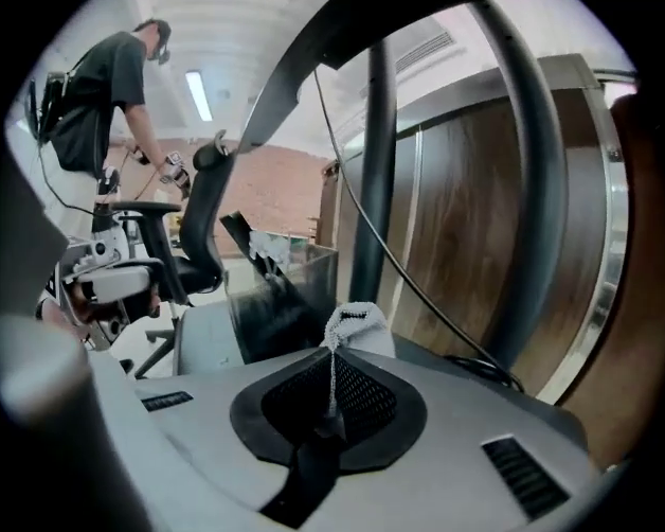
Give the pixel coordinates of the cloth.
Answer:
(352, 324)

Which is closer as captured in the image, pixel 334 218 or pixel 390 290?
pixel 390 290

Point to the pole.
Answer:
(373, 184)

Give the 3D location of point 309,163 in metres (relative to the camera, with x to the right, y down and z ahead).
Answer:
(-0.603, -2.689, 3.761)

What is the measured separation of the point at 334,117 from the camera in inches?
102.10

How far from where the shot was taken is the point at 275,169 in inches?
136.79

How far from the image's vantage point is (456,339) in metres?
0.273

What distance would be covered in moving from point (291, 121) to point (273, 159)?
3.320 ft

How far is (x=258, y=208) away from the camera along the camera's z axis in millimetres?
3564

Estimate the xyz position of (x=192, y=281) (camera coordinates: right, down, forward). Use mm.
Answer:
(-669, 75, 620)

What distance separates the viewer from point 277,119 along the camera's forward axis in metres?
0.325

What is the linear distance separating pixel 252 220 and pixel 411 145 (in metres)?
3.958

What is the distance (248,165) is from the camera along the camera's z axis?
3201 millimetres

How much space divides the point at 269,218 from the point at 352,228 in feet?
11.935

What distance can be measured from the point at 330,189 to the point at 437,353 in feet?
2.897

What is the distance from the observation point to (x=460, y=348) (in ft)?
0.860

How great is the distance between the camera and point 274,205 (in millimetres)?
3701

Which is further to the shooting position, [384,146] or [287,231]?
[287,231]

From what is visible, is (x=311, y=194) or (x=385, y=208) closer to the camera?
(x=385, y=208)
